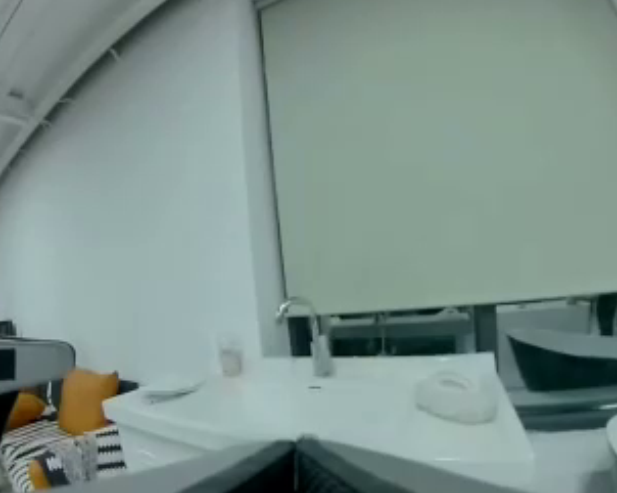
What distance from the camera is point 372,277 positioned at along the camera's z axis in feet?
3.58

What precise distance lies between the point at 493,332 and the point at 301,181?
90.5 cm

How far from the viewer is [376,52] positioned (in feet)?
3.72

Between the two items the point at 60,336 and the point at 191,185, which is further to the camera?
the point at 60,336

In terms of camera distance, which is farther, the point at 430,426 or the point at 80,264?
the point at 80,264

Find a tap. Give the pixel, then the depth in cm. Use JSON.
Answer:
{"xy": [319, 354], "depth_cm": 86.1}

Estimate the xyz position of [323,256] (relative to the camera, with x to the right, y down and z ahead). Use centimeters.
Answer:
(5.9, 3.9, 117.7)

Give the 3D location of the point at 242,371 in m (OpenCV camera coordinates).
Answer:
(-0.239, 0.445, 1.033)

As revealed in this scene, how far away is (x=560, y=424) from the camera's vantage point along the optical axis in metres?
0.82

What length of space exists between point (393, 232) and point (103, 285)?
1491 millimetres

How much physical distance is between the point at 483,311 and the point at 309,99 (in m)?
1.05

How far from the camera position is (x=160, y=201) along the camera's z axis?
1323 mm

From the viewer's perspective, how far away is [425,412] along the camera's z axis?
1.818 feet

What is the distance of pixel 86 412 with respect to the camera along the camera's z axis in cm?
121.4

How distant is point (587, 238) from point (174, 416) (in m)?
1.30

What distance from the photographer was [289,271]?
4.051 feet

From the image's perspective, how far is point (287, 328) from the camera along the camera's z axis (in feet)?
4.02
